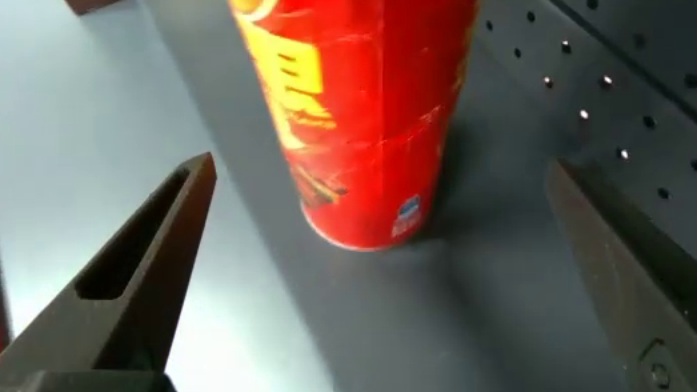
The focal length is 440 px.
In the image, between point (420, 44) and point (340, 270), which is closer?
point (420, 44)

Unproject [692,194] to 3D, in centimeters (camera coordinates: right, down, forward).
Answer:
(15.2, -0.1, 18.8)

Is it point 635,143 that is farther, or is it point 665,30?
point 635,143

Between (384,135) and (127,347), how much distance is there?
0.077 meters

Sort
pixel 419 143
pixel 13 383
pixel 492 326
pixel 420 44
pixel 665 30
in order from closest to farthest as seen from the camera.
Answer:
pixel 13 383 → pixel 420 44 → pixel 419 143 → pixel 665 30 → pixel 492 326

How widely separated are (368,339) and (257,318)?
0.052 metres

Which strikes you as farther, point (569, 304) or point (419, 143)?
point (569, 304)

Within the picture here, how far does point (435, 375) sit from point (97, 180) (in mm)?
202

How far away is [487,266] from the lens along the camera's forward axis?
21.0 cm

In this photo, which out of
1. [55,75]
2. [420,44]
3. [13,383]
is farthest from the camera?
[55,75]

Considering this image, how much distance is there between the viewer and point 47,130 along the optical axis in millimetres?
255

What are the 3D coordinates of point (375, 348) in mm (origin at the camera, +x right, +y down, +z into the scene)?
(12, 68, 197)

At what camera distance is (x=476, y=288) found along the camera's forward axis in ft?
0.675

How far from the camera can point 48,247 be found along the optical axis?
225 mm

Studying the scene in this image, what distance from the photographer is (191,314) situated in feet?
0.682

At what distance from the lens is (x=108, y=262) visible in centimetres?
8.4

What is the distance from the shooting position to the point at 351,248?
0.217m

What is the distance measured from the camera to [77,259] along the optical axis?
0.222 metres

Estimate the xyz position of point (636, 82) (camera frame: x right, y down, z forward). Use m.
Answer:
(0.126, -0.050, 0.186)

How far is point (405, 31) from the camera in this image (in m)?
0.086

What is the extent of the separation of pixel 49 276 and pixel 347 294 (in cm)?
14.9

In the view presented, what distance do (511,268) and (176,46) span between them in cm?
24.0

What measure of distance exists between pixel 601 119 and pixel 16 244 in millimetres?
304
